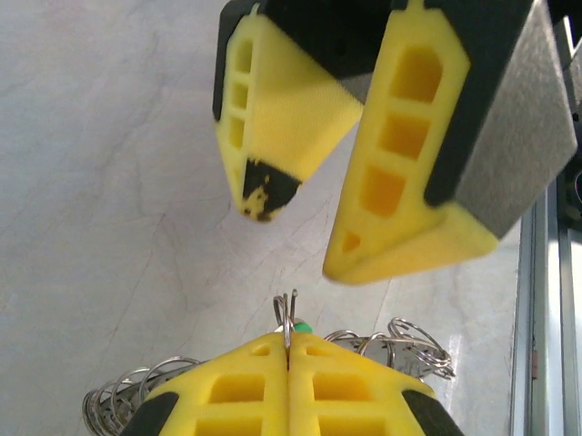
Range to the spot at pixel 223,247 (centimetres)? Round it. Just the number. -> 28
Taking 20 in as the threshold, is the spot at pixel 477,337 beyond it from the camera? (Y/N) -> N
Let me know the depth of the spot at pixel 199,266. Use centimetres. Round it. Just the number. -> 27
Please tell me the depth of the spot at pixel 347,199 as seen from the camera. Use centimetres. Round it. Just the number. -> 8
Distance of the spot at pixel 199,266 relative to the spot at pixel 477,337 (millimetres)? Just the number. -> 207
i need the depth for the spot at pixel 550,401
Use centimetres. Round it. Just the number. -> 23
